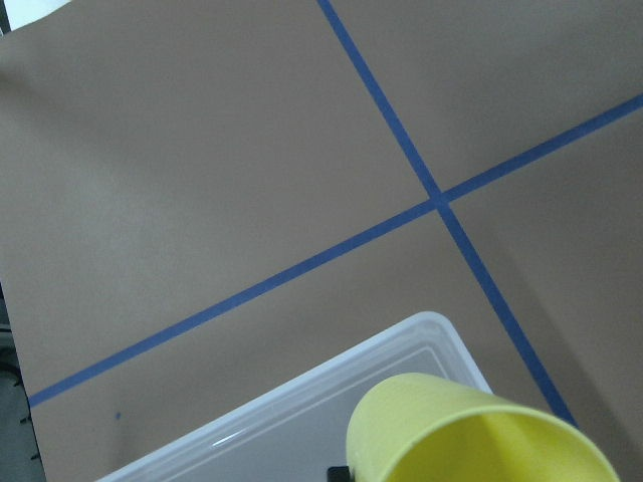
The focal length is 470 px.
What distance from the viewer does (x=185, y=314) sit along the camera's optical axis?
0.41 m

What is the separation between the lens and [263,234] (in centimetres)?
40.7

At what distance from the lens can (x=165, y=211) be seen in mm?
434

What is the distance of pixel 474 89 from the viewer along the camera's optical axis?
39.6 cm

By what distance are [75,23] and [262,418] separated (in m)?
0.47

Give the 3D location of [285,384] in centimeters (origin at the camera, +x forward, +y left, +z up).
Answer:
(37.1, 2.9, -11.1)

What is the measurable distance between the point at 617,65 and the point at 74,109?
508 mm

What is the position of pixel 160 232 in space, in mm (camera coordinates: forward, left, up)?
(431, 149, 10)

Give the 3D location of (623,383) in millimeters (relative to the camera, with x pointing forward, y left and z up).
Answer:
(319, -207, -96)

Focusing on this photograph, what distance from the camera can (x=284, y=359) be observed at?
376mm

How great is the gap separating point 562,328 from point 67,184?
46.2 cm

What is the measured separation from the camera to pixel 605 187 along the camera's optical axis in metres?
0.35

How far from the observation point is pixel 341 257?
15.21 inches

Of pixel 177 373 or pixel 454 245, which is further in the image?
pixel 177 373

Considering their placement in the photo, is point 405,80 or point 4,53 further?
point 4,53

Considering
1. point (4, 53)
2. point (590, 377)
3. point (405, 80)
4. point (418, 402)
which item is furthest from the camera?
point (4, 53)

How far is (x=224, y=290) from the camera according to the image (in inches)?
15.84

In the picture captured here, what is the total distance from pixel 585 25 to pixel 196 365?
0.43 m

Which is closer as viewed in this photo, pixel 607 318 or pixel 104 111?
pixel 607 318

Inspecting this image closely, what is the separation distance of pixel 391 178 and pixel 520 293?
0.14m

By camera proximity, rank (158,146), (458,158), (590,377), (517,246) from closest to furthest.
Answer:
(590,377) → (517,246) → (458,158) → (158,146)

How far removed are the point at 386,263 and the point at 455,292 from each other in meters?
0.06

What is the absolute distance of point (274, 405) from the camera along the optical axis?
368 millimetres
